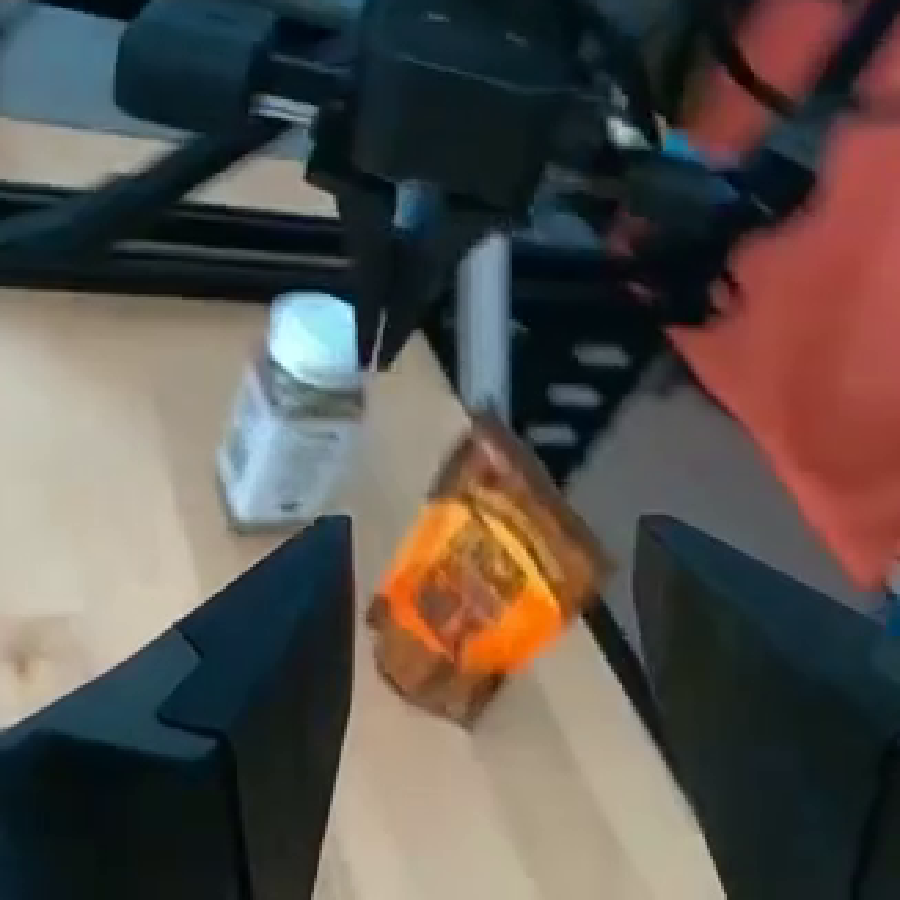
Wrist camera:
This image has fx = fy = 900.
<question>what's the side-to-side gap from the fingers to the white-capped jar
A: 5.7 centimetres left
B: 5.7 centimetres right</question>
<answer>A</answer>
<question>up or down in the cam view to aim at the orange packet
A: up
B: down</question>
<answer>B</answer>
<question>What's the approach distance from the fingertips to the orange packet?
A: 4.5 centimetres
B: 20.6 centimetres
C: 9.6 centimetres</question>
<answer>B</answer>
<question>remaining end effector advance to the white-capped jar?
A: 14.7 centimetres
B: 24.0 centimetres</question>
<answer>B</answer>
